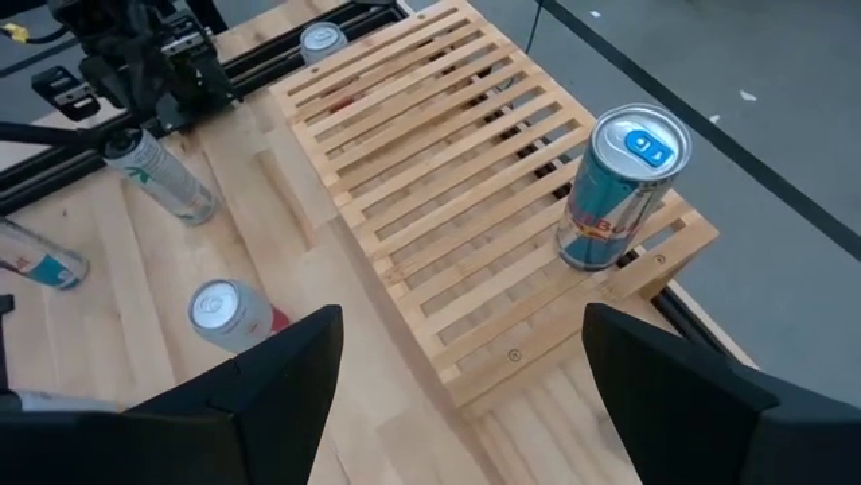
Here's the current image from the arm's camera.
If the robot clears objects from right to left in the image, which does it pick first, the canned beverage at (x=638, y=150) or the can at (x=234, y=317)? The canned beverage.
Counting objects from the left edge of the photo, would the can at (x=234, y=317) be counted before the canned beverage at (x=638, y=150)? Yes.
